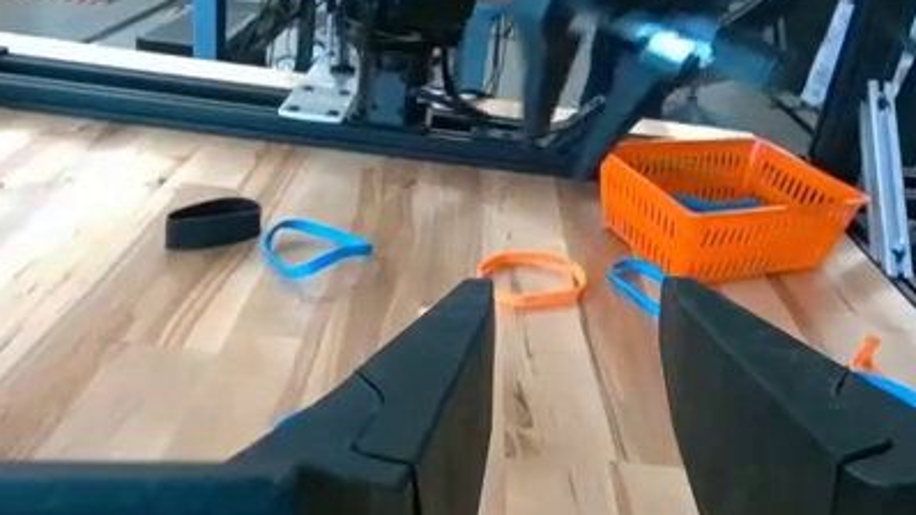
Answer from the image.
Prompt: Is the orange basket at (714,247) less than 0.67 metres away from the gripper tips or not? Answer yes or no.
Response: Yes.

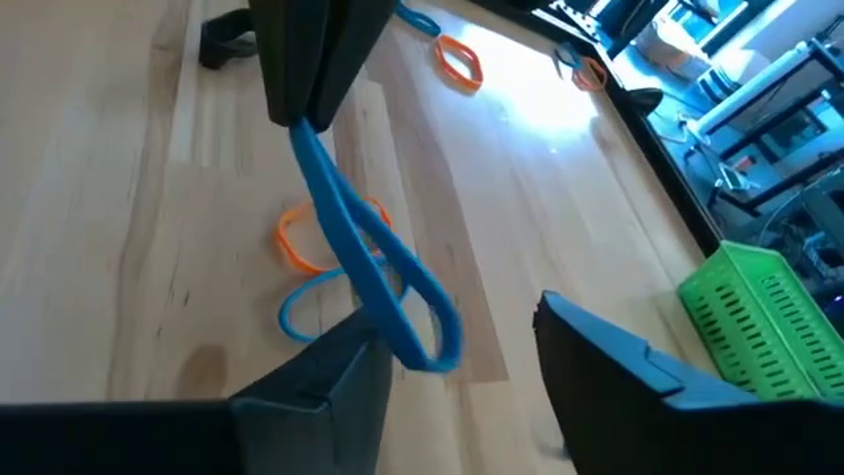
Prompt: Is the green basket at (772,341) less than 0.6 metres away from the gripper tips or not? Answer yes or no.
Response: Yes.

